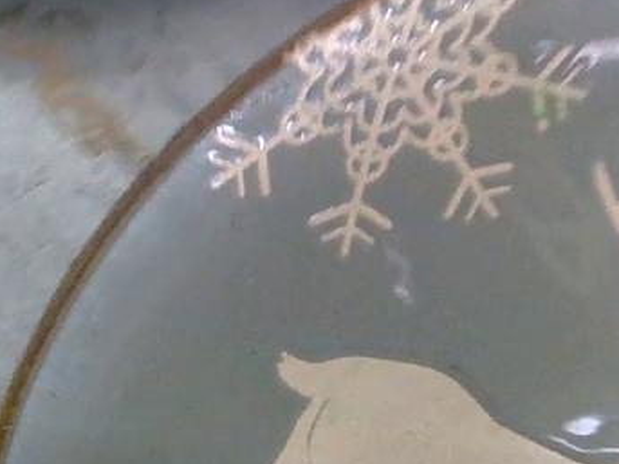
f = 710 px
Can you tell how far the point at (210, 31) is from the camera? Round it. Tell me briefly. I'd say 16cm.
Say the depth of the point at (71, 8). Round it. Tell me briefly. It's 15cm away.
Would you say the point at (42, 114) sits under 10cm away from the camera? nope
